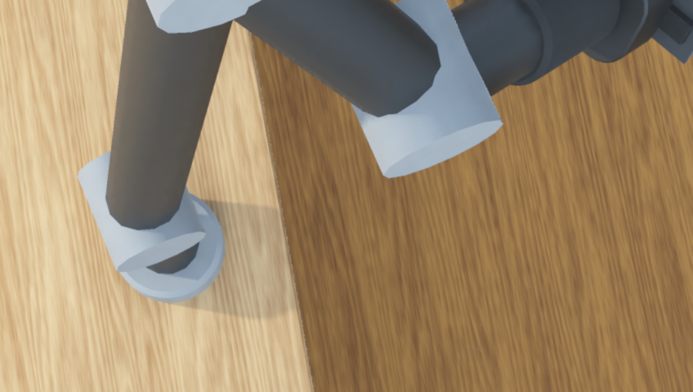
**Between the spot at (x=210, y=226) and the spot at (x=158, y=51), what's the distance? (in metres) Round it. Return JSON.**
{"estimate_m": 0.50}

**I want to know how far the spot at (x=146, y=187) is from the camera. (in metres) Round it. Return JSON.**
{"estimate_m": 0.96}

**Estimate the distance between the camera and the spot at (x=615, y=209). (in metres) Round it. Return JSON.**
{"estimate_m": 1.98}

